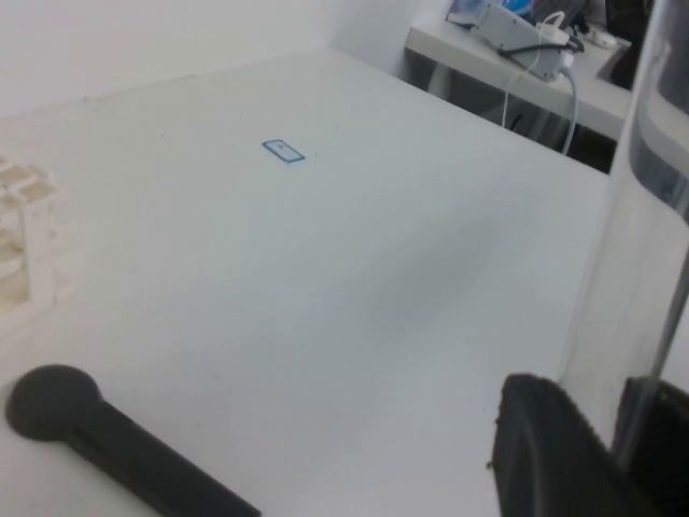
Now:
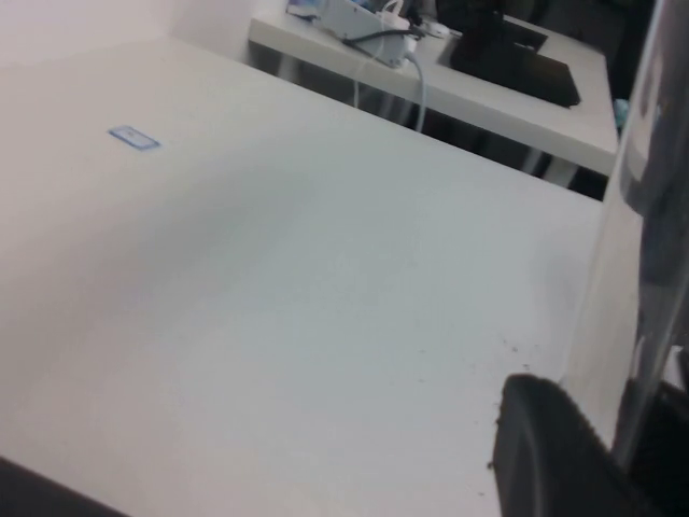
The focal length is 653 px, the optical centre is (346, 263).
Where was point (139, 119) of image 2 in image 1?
[291, 132]
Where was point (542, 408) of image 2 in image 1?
on the gripper
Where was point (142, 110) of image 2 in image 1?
[295, 124]
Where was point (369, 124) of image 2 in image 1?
[511, 142]
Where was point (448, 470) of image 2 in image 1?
out of view
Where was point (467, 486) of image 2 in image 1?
out of view
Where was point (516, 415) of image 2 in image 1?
on the gripper
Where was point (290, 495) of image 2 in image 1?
out of view
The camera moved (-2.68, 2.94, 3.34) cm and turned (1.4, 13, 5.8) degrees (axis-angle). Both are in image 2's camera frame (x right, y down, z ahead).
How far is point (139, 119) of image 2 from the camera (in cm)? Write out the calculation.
Match in image 1: (291, 132)
Lens distortion: small
Corrected for the turn = (291, 132) rotated by (-1.4, -13, -5.8) degrees = (124, 157)
Parallax in y = 157 - 119 = 38 px
Pixels from centre = 157 - 263 = -106 px
Depth = (focal length · move down - pixels from centre · move ahead) / parallax = (653 · 2.94 - (-106) · 3.34) / 38 = (1919.82 - (-354.04)) / 38 = 2273.86 / 38 = 59.8 cm
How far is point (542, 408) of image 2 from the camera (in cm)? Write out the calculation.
Match in image 1: it moves with the camera, so can't triangulate
Depth by eye ≈ 9.8 cm
